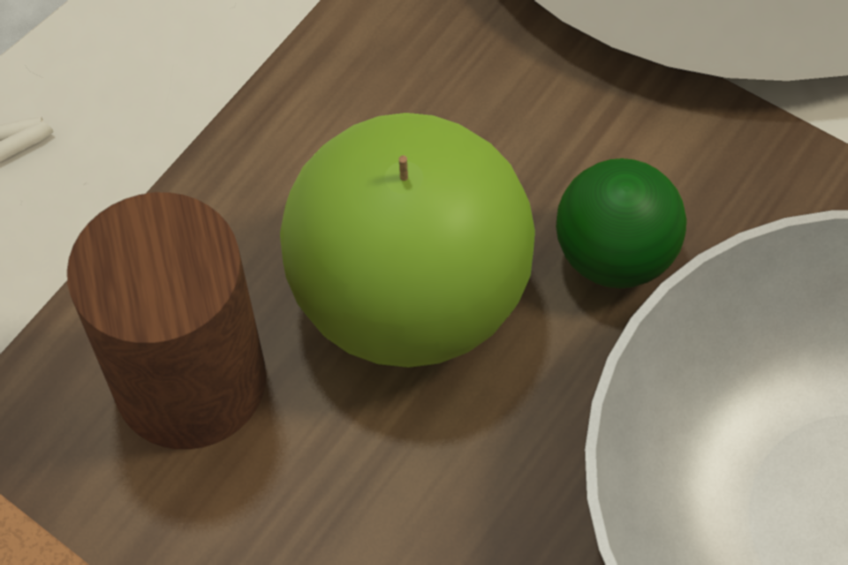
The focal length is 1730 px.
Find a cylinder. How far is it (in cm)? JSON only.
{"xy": [170, 318], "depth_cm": 49.3}
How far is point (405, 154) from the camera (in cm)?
52.1
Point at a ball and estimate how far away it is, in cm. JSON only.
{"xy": [621, 223], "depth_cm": 54.7}
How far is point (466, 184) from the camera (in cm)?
51.8
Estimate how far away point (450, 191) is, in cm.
51.6
